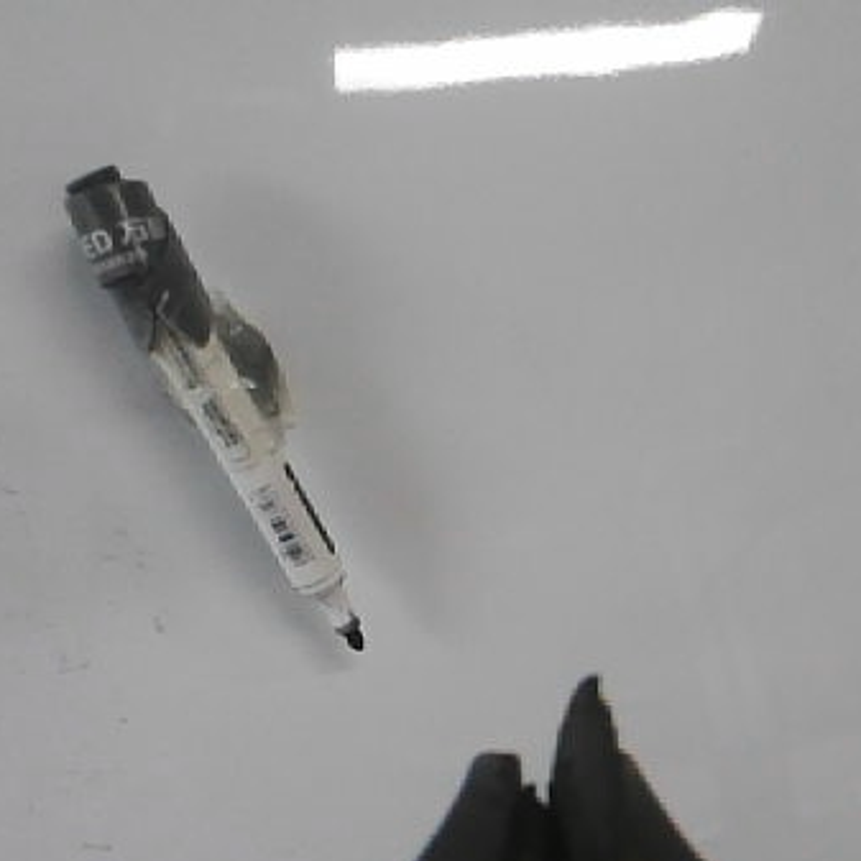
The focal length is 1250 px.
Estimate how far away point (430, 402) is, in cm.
34.4
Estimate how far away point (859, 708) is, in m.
0.408
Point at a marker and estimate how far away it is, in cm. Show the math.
Location: (213, 358)
Opposite edges: (93, 172), (344, 567)
Size in the image = sqrt((344 - 93)^2 + (567 - 172)^2) = 468 px
Physical size ≈ 11.2 cm
Distance from the camera = focal length * physical size / size in the image = 1250 * 11.2 / 468 = 29.9 cm
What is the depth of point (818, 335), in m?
0.363
